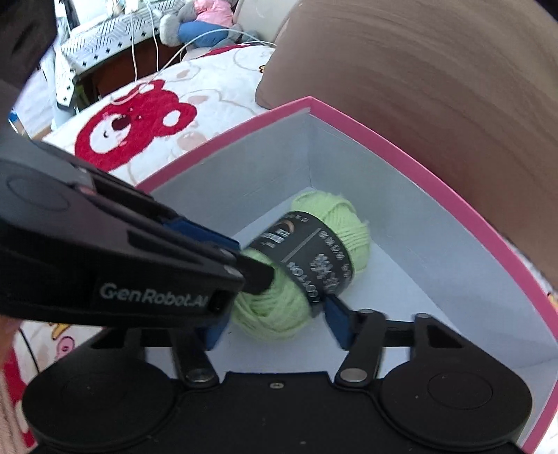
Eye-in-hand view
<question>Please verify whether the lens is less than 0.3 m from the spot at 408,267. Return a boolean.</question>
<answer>true</answer>
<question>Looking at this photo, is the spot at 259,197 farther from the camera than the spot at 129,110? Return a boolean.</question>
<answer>false</answer>
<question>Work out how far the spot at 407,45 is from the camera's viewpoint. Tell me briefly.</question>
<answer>Roughly 0.175 m from the viewpoint.</answer>
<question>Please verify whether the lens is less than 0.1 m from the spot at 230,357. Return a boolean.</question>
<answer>false</answer>
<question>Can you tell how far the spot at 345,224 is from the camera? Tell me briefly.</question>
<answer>Roughly 0.150 m.</answer>
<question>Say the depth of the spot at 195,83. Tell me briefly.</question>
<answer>Approximately 0.393 m.</answer>
